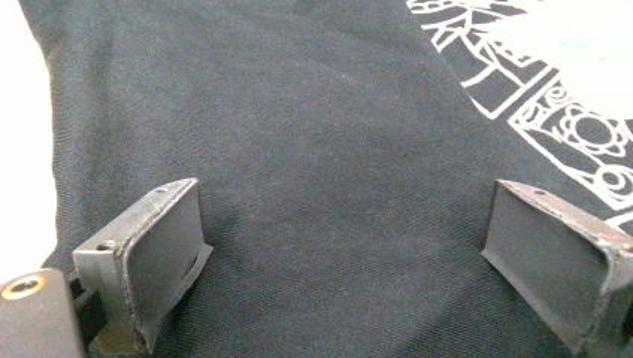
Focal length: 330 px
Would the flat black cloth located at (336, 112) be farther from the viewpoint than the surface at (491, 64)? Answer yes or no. No.
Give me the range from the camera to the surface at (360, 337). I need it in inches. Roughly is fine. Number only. 3
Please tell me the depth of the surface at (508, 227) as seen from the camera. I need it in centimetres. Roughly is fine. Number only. 8
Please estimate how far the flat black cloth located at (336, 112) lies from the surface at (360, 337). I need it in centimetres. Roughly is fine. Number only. 7
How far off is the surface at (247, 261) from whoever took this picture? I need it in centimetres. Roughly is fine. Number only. 9
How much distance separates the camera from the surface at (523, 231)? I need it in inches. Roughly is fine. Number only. 3
